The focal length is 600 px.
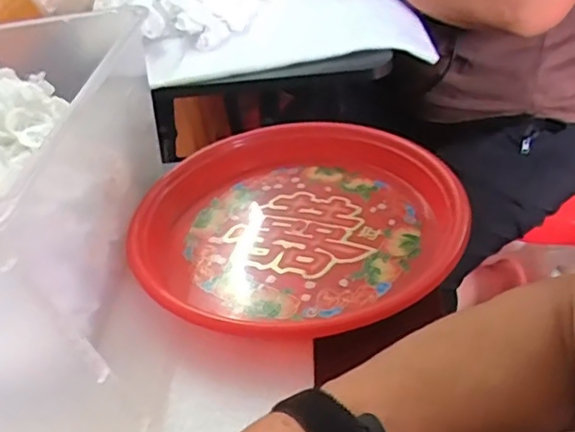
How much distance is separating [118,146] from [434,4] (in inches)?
18.36

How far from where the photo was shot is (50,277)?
14.26 inches

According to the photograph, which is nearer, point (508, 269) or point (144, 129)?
point (144, 129)

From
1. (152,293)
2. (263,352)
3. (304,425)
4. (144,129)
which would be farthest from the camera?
(144,129)

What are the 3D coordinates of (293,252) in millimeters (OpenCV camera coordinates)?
(5, 26, 439)

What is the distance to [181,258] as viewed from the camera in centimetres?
44.6

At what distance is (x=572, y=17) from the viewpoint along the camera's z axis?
0.723 m

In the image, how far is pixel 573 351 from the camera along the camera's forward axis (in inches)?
11.63

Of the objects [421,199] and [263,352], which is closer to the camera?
[263,352]

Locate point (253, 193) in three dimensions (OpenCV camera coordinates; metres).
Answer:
(-0.029, -0.019, 0.503)

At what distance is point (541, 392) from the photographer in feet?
0.955

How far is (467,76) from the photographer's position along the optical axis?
2.662ft

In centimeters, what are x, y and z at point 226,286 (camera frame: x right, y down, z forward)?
(-4.2, 4.9, 41.9)

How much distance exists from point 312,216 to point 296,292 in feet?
0.269

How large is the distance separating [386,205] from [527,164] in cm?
39.4

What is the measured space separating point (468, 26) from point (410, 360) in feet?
1.880

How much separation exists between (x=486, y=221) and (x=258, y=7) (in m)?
0.416

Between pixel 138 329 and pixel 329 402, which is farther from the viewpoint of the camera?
pixel 138 329

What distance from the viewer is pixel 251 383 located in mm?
350

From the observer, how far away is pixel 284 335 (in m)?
0.354

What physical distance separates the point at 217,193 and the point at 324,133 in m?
0.109

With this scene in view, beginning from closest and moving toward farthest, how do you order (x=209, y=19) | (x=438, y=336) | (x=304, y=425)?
(x=304, y=425), (x=438, y=336), (x=209, y=19)

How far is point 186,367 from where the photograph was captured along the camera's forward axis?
14.22 inches
